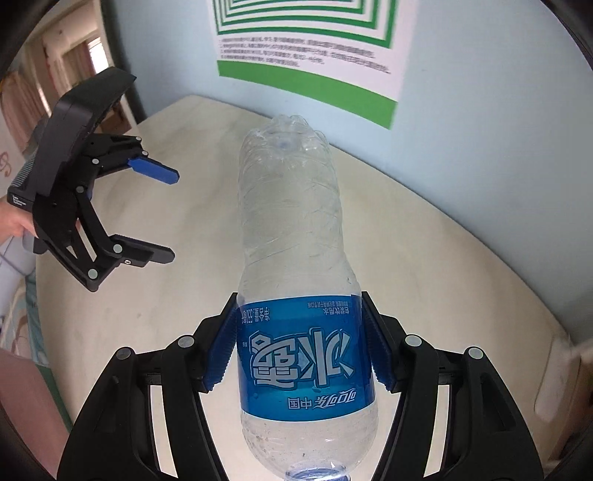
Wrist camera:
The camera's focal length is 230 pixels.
Can you tell how far the point at (x=138, y=87) is from the camera? Tell me briefly.
Roughly 0.973 metres from the viewpoint.
If you measured from the camera, would the point at (x=447, y=141) or the pale cream tabletop at (x=426, y=241) be closer? Answer in a sentence.
The point at (x=447, y=141) is closer.
Is the blue label at (x=305, y=359) in excess of 0.2 metres from the lens? Yes or no?
no
